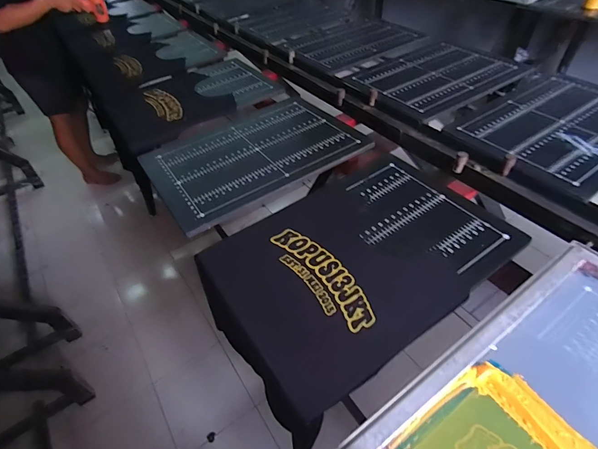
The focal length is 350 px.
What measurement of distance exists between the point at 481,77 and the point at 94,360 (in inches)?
72.38

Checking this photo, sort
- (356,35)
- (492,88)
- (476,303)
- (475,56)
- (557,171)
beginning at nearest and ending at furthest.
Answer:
(476,303), (557,171), (492,88), (475,56), (356,35)

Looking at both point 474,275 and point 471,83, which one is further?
point 471,83

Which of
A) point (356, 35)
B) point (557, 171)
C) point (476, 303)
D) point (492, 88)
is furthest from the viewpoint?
point (356, 35)

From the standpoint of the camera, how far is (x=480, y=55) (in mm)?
1389

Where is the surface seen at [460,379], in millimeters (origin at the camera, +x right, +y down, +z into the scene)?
(249, 241, 576)

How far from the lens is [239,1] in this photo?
185.8 cm

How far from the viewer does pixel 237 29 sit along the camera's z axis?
156.7 centimetres

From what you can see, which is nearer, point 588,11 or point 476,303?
point 476,303

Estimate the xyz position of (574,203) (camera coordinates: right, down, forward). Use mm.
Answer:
(613, -49, 827)

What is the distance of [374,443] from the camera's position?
1.636ft

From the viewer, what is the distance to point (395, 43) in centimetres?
146.4

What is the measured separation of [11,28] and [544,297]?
1995 mm

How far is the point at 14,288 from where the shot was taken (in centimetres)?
156.9

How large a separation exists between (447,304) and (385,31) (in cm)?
134.7

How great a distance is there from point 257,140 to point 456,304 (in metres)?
0.679

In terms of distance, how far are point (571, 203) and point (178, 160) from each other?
3.217 ft

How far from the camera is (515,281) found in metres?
0.683

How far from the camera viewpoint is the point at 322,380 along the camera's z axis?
603mm

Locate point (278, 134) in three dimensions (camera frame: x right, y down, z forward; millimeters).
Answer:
(-65, -276, 1051)

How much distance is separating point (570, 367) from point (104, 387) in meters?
1.464

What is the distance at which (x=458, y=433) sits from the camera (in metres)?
0.530
